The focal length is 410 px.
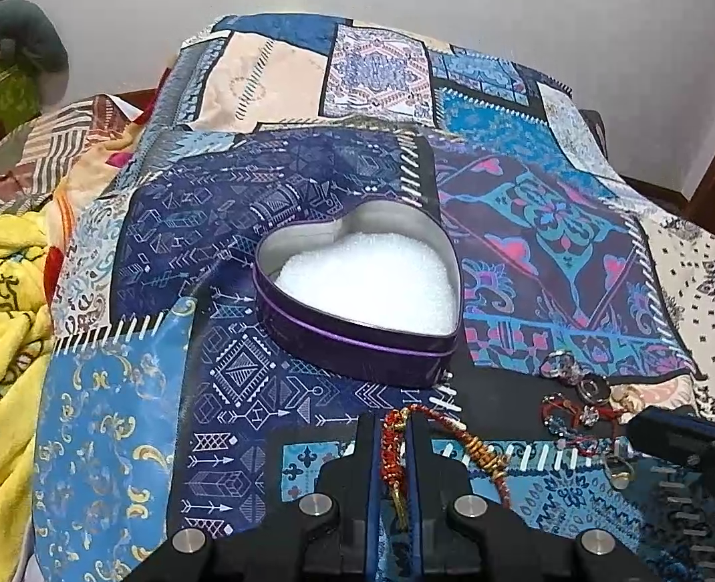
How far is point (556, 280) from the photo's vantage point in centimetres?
25.2

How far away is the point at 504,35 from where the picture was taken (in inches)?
48.98

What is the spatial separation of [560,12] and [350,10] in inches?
30.77

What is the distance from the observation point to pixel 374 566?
6.6cm

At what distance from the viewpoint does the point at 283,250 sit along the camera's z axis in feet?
0.65

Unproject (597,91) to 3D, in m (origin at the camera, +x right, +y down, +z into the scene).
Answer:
(0.995, -0.883, 1.388)

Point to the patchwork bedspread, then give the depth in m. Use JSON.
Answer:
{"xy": [274, 213], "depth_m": 0.234}

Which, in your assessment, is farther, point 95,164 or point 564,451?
point 95,164

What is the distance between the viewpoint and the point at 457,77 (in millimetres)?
642

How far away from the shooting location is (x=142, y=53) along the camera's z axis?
1.17 m

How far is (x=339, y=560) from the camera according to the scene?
0.07 m

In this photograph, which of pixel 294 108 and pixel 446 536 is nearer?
pixel 446 536

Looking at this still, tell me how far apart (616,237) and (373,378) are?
0.25 meters

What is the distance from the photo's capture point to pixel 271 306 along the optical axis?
0.18 m

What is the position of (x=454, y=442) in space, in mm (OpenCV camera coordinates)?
(40, 63, 159)

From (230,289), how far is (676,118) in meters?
2.20

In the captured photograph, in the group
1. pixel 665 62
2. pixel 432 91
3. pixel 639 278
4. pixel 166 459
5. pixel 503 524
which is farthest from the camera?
pixel 665 62

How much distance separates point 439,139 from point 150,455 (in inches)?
12.29

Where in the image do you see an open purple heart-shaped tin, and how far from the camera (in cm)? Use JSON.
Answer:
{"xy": [357, 353], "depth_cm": 16.9}

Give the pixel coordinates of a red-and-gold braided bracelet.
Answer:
(478, 451)
